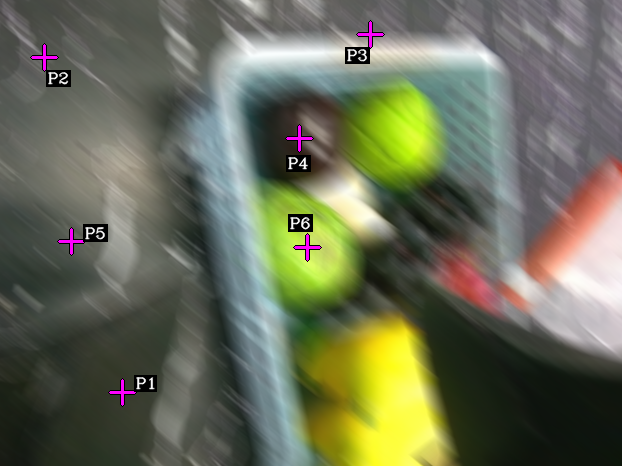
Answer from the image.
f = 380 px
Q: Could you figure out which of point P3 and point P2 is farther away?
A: Point P3.
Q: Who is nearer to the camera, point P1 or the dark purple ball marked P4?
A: Point P1.
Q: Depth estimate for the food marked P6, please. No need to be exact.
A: 19 centimetres.
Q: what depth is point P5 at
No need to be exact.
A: 20 centimetres.
